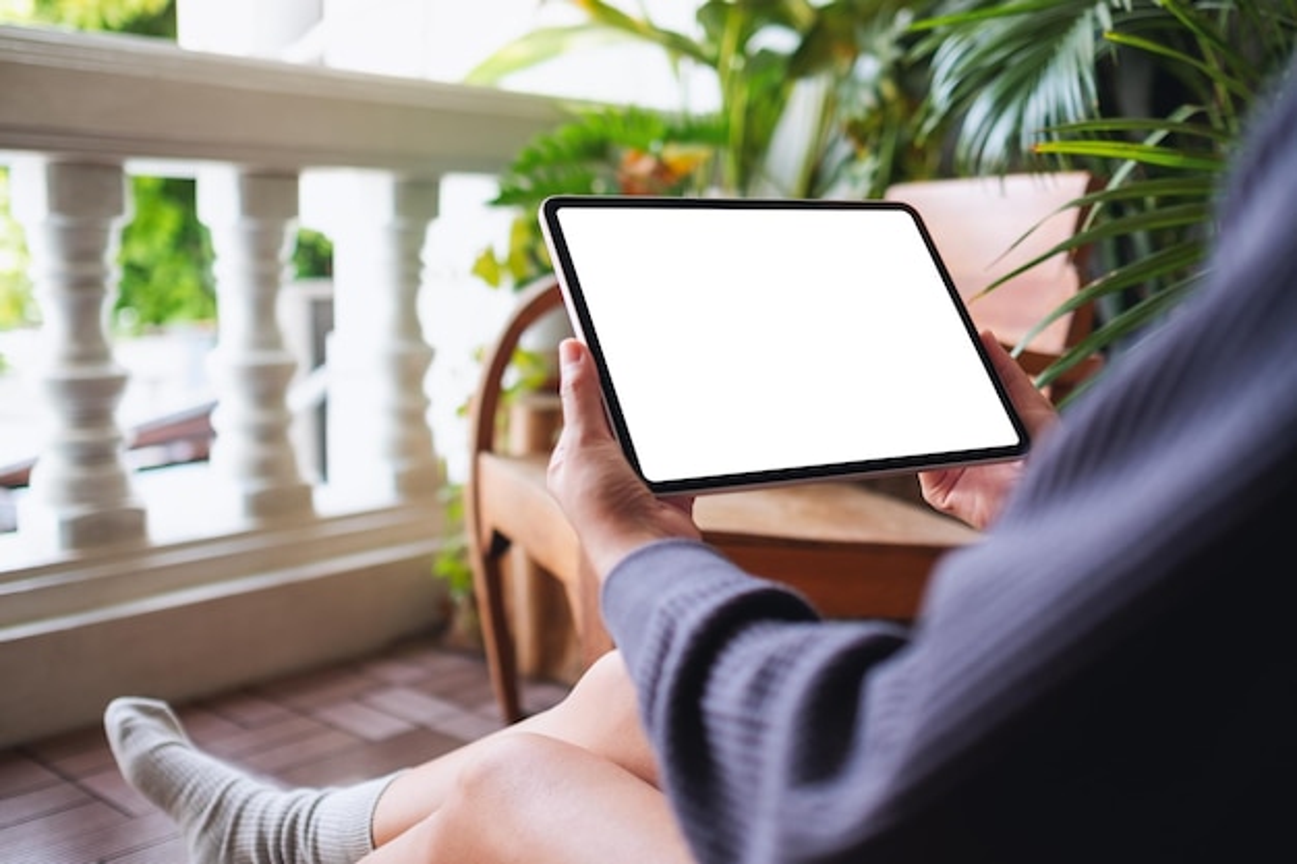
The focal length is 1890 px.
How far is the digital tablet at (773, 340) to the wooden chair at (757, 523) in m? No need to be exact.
0.4 meters
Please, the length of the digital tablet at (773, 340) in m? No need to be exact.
0.3 meters
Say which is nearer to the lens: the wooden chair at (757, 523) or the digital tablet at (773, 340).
the digital tablet
